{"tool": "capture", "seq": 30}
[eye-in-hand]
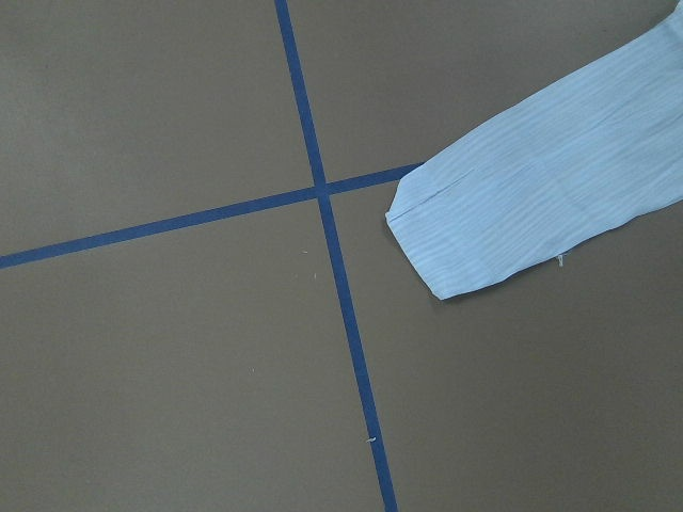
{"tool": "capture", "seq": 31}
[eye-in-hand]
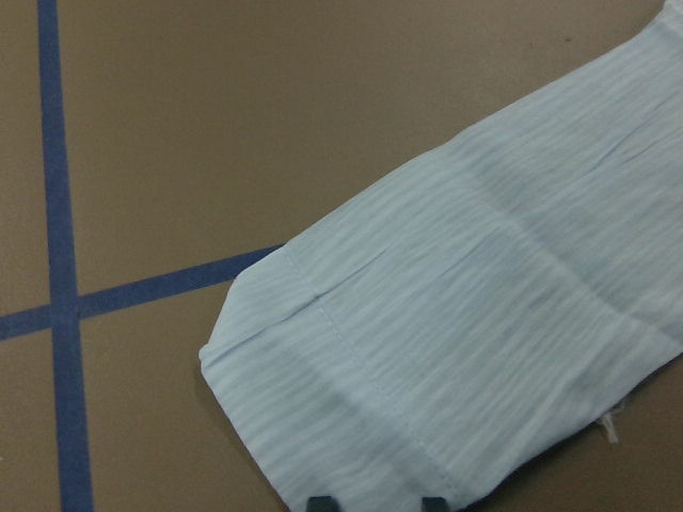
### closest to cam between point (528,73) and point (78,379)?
point (78,379)

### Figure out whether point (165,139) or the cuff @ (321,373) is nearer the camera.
cuff @ (321,373)

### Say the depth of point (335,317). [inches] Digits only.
7.3

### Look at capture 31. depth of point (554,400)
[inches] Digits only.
6.8

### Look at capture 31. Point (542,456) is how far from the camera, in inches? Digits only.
6.5

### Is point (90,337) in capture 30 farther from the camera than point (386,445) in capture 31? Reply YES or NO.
YES

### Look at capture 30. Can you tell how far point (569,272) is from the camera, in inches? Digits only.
15.6

